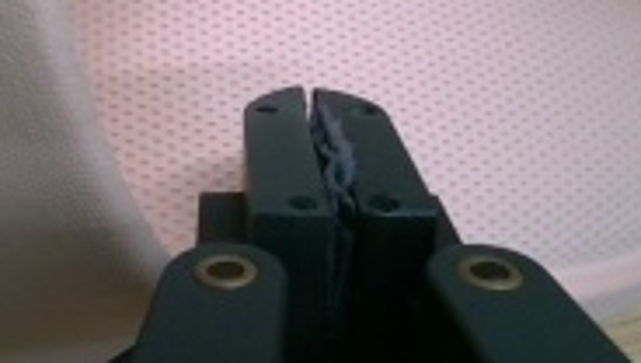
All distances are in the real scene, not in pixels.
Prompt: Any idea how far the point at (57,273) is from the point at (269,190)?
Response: 2.5 cm.

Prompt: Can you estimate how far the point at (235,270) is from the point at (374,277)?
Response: 1.7 cm.

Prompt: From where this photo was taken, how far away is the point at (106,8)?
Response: 11.7 cm.

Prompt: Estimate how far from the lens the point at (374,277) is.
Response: 8.5 cm.

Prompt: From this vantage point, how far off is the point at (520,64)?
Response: 13.0 cm.

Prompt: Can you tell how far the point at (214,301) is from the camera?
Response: 6.9 cm.

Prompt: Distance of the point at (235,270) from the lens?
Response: 7.6 cm.

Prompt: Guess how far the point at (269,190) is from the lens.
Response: 8.4 cm.

